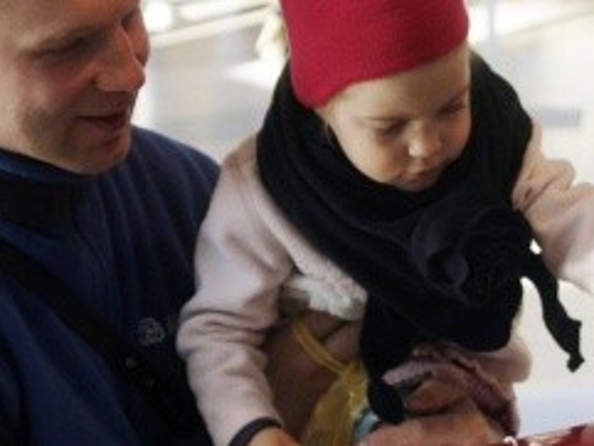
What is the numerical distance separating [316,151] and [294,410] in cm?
23

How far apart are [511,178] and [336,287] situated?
7.5 inches

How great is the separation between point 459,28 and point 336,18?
0.12 m

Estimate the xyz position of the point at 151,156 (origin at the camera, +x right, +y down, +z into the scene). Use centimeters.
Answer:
(-13, -6, 236)

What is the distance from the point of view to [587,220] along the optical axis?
2325mm

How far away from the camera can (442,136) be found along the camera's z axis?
2.19m

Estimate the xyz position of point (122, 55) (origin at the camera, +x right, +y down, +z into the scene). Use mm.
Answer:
(-136, -130, 2018)

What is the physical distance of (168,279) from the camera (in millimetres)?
2290

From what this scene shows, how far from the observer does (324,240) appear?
2232 mm

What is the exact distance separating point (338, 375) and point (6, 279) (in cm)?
37

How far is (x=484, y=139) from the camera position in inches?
90.1

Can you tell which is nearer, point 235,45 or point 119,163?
point 119,163

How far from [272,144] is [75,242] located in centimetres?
24

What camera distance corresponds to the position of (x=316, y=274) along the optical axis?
2.26 m

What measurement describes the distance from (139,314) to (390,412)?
23 centimetres

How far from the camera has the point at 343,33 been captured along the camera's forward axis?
2.14 meters

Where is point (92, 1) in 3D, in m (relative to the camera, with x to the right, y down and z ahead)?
(-0.16, -0.17, 1.99)

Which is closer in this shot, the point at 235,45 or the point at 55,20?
the point at 55,20

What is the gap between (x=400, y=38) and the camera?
2.13 meters

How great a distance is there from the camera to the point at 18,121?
204cm
